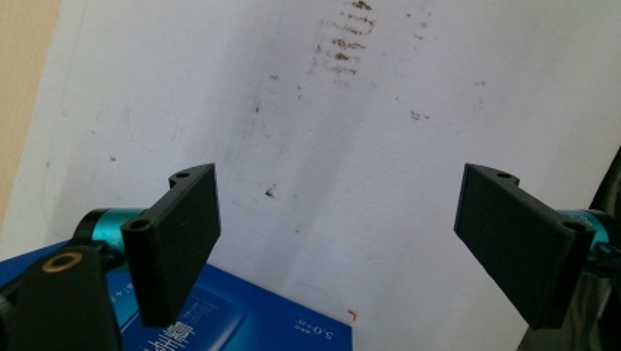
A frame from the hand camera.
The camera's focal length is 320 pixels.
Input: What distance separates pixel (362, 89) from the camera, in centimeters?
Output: 27.3
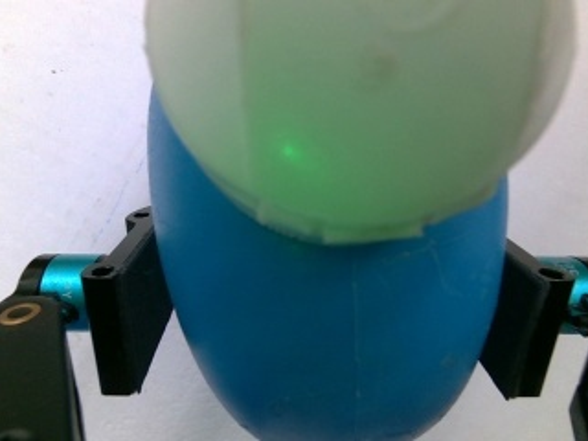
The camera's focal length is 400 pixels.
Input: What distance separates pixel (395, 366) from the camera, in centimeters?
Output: 7.6
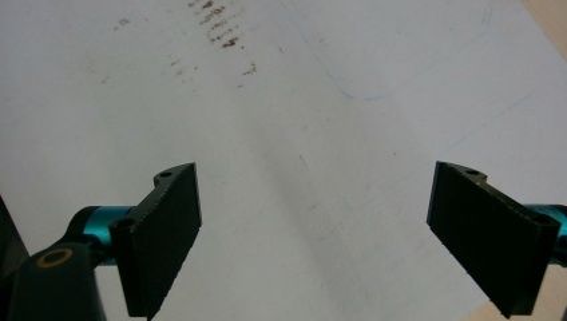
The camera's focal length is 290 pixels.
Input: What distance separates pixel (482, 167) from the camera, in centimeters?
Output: 26.2
